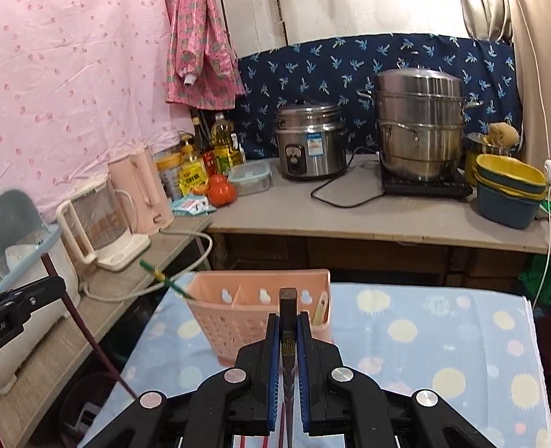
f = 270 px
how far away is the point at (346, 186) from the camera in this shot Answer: 859 millimetres
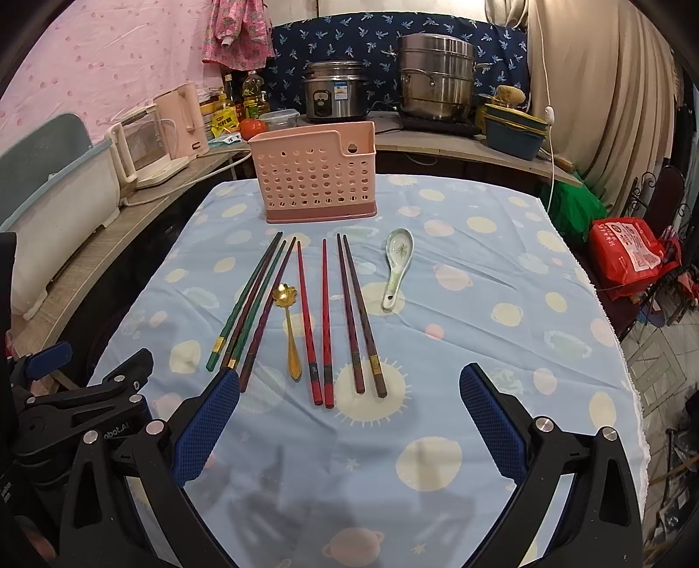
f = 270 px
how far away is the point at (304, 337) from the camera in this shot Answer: 265 millimetres
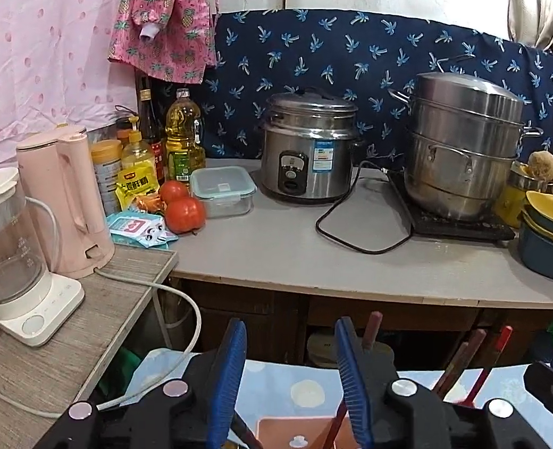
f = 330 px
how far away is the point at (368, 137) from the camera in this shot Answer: 1010 millimetres
